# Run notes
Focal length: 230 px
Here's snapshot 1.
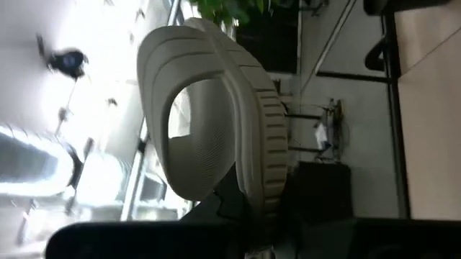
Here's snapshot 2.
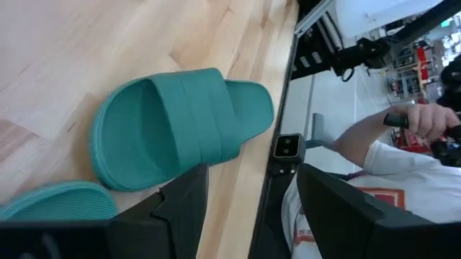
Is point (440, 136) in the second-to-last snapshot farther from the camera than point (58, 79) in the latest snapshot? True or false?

true

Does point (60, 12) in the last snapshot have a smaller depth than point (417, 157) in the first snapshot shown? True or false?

true

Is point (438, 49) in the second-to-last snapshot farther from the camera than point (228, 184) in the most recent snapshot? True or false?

true

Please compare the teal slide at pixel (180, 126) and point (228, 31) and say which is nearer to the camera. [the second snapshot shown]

the teal slide at pixel (180, 126)

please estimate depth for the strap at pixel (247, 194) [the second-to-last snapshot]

79 millimeters

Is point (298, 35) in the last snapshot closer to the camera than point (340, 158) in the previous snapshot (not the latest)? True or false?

true

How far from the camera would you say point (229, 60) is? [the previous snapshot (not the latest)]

107 millimeters

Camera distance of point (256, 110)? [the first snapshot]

88 millimeters

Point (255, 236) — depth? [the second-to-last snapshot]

82 millimeters

